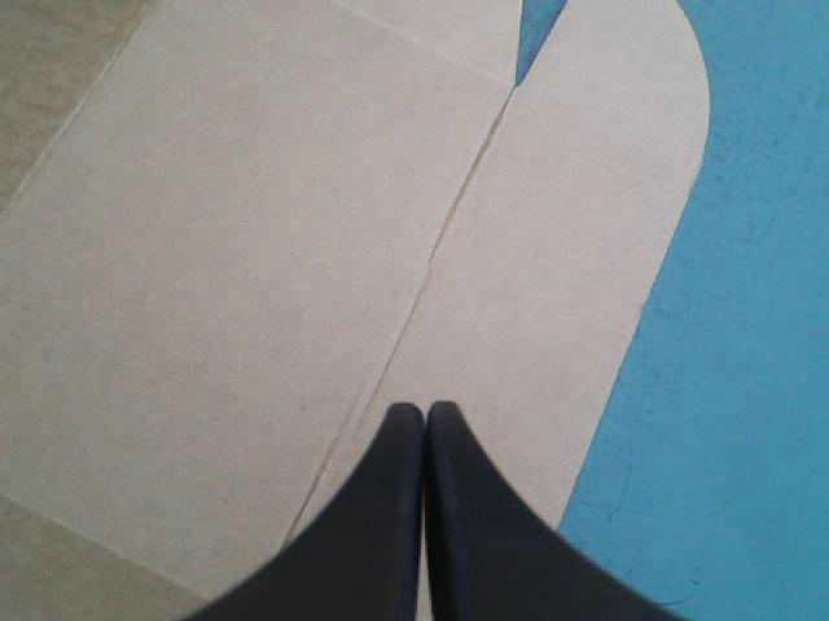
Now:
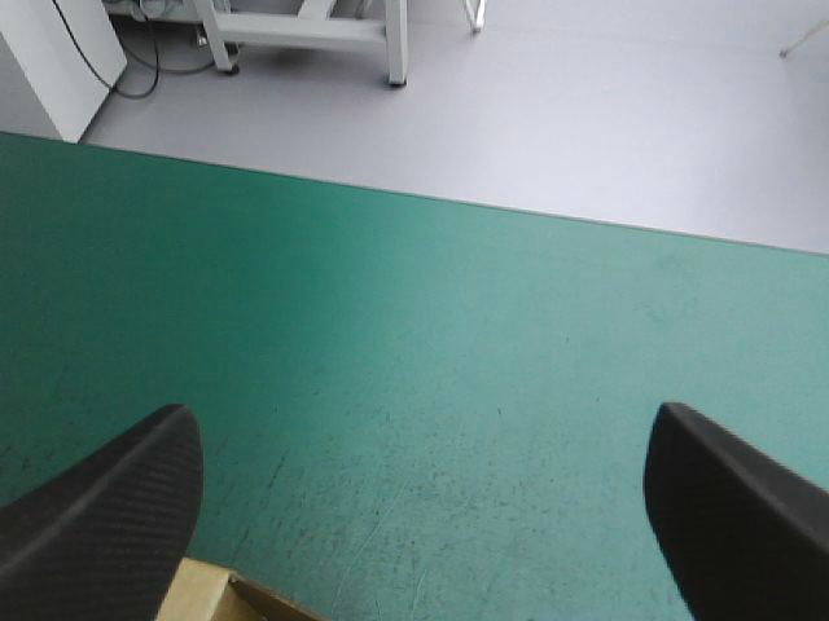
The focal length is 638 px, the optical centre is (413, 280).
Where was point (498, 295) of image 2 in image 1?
out of view
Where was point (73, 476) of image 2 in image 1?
on the gripper
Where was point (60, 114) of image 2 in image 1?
out of view
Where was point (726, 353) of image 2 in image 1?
out of view
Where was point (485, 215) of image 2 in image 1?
out of view
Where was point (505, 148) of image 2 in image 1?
out of view
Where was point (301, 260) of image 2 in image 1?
out of view
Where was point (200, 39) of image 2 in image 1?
out of view
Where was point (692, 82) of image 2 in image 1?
out of view
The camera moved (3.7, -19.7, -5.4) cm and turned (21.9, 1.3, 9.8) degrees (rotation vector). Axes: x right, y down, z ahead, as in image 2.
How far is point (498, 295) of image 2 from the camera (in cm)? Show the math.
Same point in image 1: out of view, so can't triangulate
Depth ≈ 56.0 cm
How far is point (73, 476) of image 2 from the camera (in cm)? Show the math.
Same point in image 1: it moves with the camera, so can't triangulate
Depth ≈ 9.2 cm
